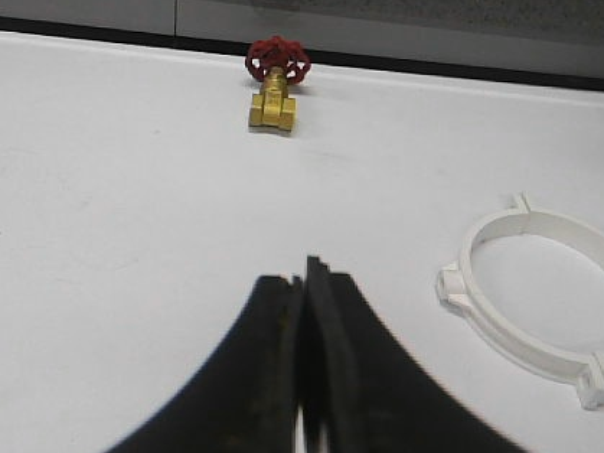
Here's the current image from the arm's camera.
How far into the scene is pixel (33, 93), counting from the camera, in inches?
20.8
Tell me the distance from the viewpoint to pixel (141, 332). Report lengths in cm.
39.4
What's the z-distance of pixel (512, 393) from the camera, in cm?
39.9
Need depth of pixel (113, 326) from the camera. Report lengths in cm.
39.4
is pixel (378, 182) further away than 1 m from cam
no
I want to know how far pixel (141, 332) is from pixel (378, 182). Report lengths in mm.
205
